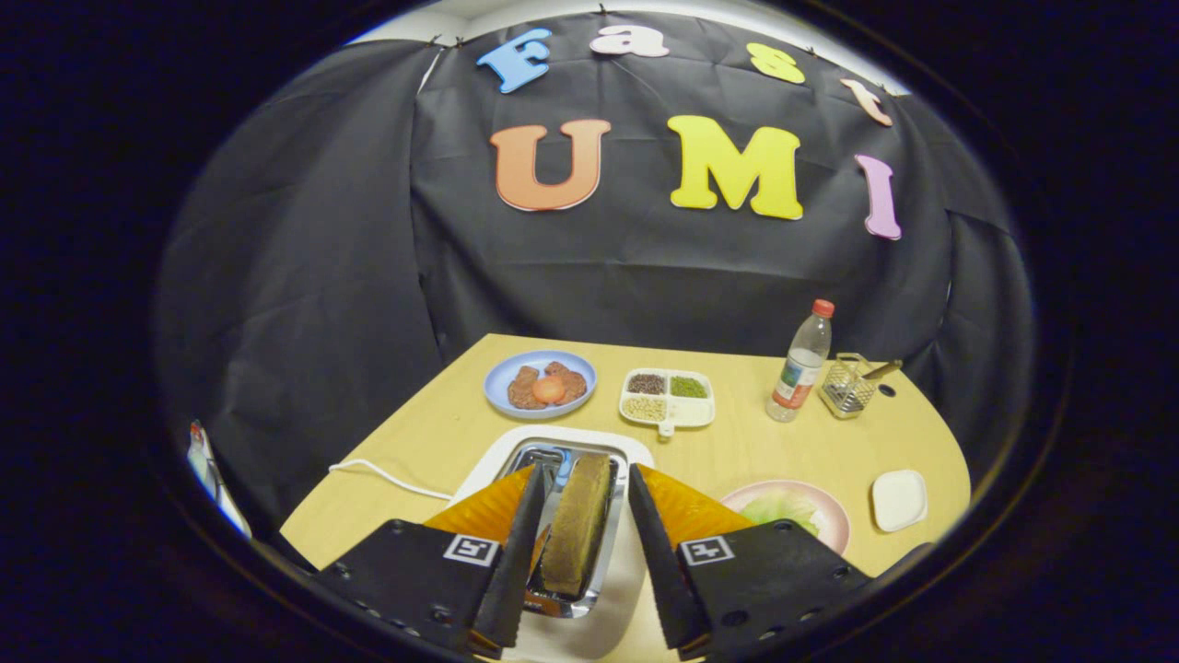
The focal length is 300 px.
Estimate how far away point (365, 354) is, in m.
0.62
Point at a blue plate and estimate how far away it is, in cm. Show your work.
Pixel: (501, 376)
Opposite edges: (484, 384), (595, 384)
Span in pixels = 595 - 484 = 111 px
Physical span ~ 20.2 cm
Distance from the camera = focal length * physical span / span in pixels = 300 * 20.2 / 111 = 54.6 cm
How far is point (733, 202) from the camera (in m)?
0.61
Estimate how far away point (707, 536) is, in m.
0.07
